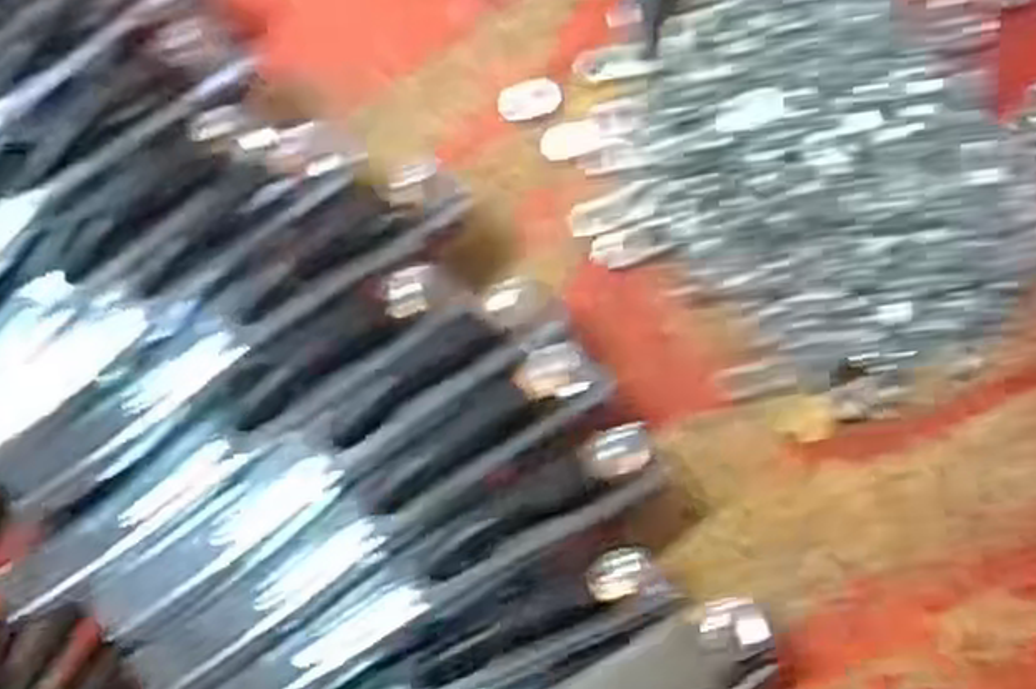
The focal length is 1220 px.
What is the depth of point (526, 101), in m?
0.42
